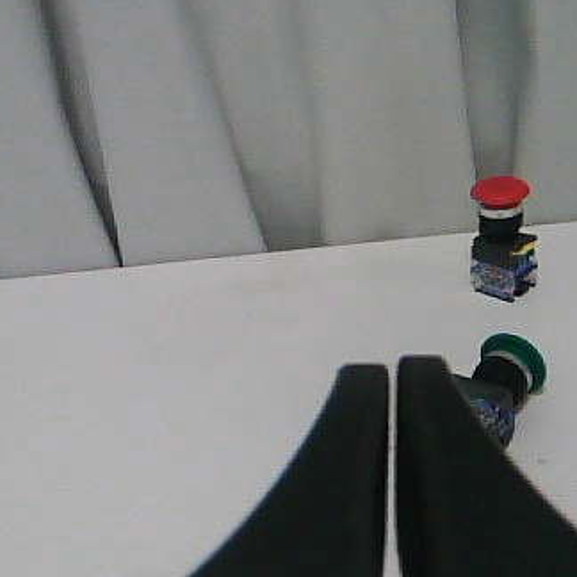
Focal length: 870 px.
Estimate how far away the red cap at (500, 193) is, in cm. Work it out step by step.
Actual span ≈ 3.8 cm
Edges: (471, 193), (529, 193)
Span in the image = 529 − 471 = 58 px
Distance from the camera = focal length × actual span / span in the image = 870 × 3.8 / 58 = 57.0 cm
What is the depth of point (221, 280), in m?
0.65
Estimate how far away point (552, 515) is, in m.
0.08
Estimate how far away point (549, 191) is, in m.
0.67
